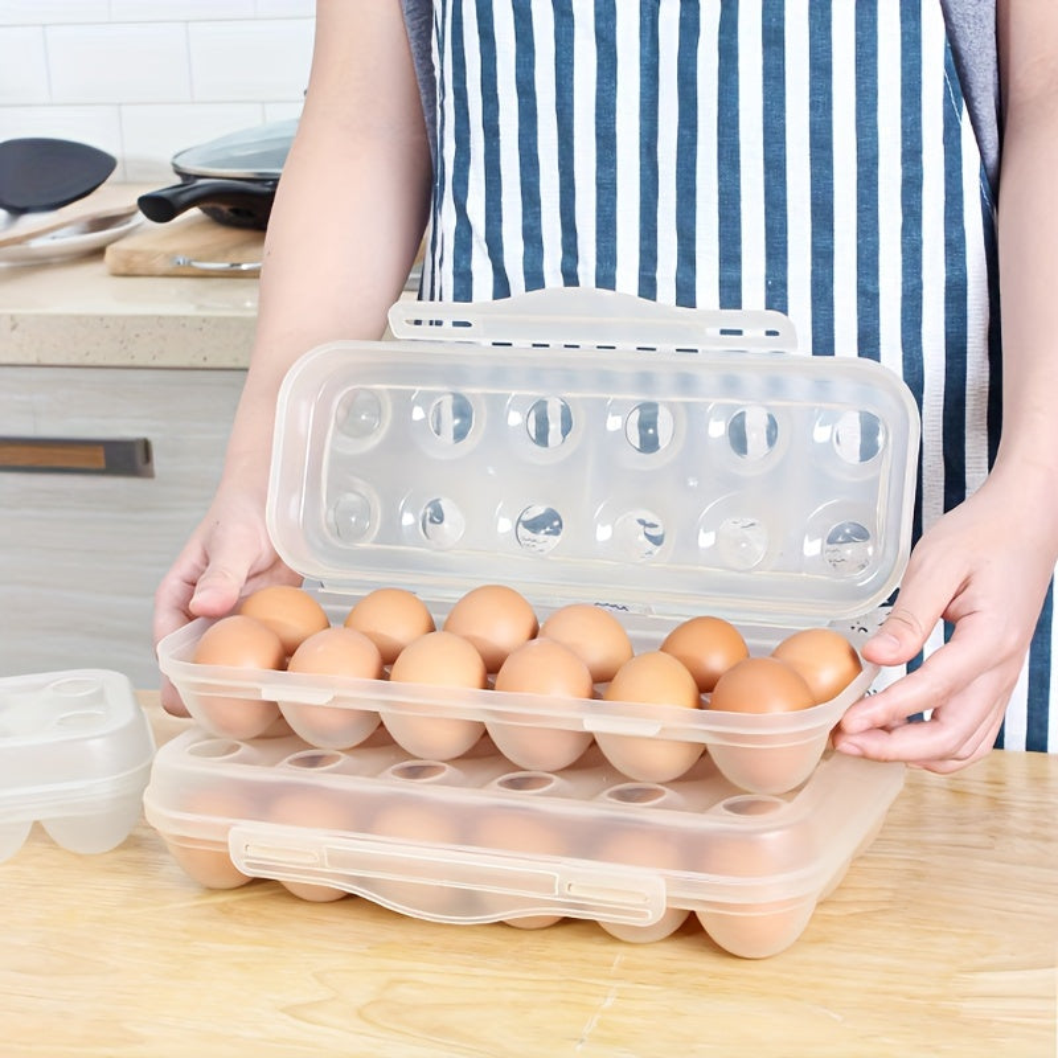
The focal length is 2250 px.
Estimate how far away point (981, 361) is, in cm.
130.0
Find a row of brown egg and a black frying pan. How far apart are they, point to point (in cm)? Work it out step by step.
Row of brown egg: pixel (505, 664), depth ~ 106.5 cm
Black frying pan: pixel (226, 177), depth ~ 192.4 cm
Difference in the image plane ~ 44.0 cm
Depth difference = 192.4 - 106.5 = 85.9 cm
Distance = sqrt(difference in the image plane**2 + depth difference**2) = sqrt(44.0**2 + 85.9**2) = 96.5 cm
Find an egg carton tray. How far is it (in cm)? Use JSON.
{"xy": [520, 835], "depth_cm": 100.1}
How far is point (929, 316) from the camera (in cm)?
128.9
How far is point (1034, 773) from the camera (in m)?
1.150
